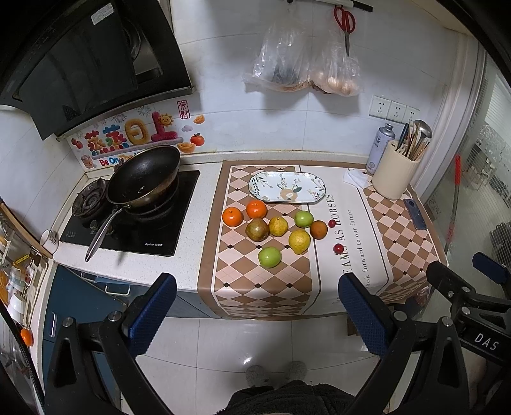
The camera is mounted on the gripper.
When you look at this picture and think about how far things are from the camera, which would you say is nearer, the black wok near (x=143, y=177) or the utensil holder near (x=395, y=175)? The utensil holder sits closer.
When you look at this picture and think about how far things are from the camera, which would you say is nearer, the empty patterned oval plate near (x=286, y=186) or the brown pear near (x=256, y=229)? The brown pear sits closer.
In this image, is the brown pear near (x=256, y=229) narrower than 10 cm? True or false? true
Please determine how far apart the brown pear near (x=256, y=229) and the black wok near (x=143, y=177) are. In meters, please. Approximately 0.526 m.
